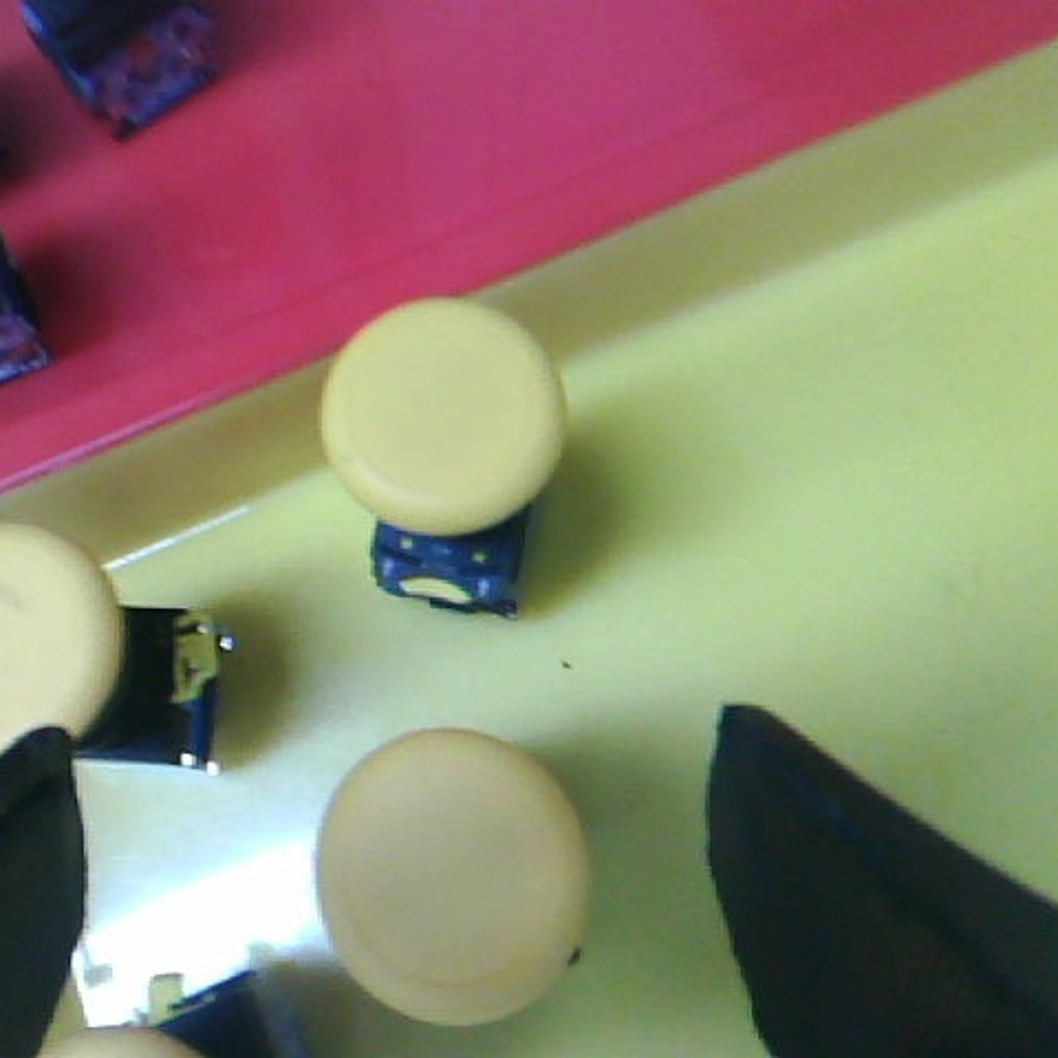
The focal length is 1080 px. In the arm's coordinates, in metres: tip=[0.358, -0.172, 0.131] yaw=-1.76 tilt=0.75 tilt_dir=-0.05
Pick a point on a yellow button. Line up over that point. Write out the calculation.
Yellow button: at (450, 876)
Where the gripper would land: (450, 831)
Offset right in the image ≈ 0.000 m
Offset up in the image ≈ -0.006 m
Image right, in the arm's axes = (cos(yaw), sin(yaw)) = (cos(-1.76), sin(-1.76)) = (-0.188, -0.982)
Image up, in the arm's axes = (-sin(yaw), cos(yaw)) = (0.982, -0.188)
Move = offset right × image right + offset up × image up = 0.000 × (-0.188, -0.982) + (-0.006) × (0.982, -0.188) = (-0.006, 0.001) m
Goal = tip + move = (0.358, -0.172) + (-0.006, 0.001) = (0.352, -0.171) m
Distance to move = √((-0.006)² + 0.001²) = 0.006 m
Lined up before the move (within 0.02 m)? 0.006 < 0.02, so yes
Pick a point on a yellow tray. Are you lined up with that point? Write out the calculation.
Yellow tray: at (880, 441)
Where the gripper would land: (450, 831)
Offset right in the image ≈ 0.090 m
Offset up in the image ≈ 0.084 m
Image right, in the arm's axes = (cos(yaw), sin(yaw)) = (cos(-1.76), sin(-1.76)) = (-0.188, -0.982)
Image up, in the arm's axes = (-sin(yaw), cos(yaw)) = (0.982, -0.188)
Move = offset right × image right + offset up × image up = 0.090 × (-0.188, -0.982) + 0.084 × (0.982, -0.188) = (0.066, -0.104) m
Goal = tip + move = (0.358, -0.172) + (0.066, -0.104) = (0.424, -0.276) m
Distance to move = √(0.066² + (-0.104)²) = 0.123 m
Lined up (within 0.02 m)? 0.123 ≥ 0.02, so no
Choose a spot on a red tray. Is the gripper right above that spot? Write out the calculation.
Red tray: at (417, 155)
Where the gripper would land: (450, 831)
Offset right in the image ≈ -0.007 m
Offset up in the image ≈ 0.167 m
Image right, in the arm's axes = (cos(yaw), sin(yaw)) = (cos(-1.76), sin(-1.76)) = (-0.188, -0.982)
Image up, in the arm's axes = (-sin(yaw), cos(yaw)) = (0.982, -0.188)
Move = offset right × image right + offset up × image up = -0.007 × (-0.188, -0.982) + 0.167 × (0.982, -0.188) = (0.165, -0.025) m
Goal = tip + move = (0.358, -0.172) + (0.165, -0.025) = (0.523, -0.197) m
Distance to move = √(0.165² + (-0.025)²) = 0.167 m
Lined up (within 0.02 m)? 0.167 ≥ 0.02, so no
